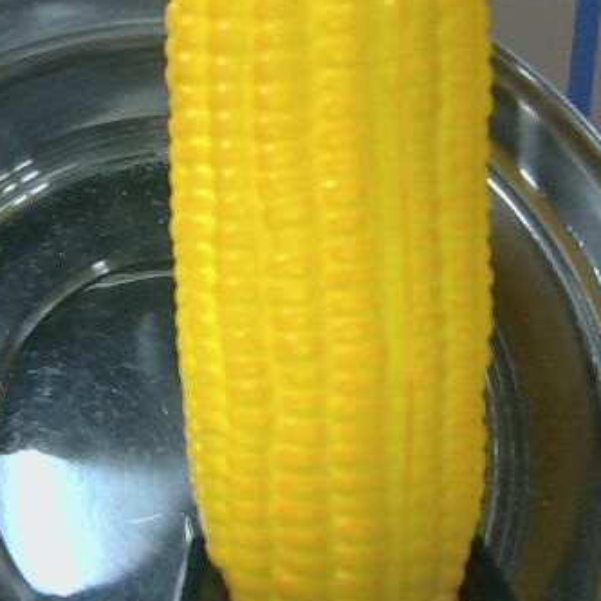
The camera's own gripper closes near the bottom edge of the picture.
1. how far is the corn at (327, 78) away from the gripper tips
About 0.096 metres straight-line.
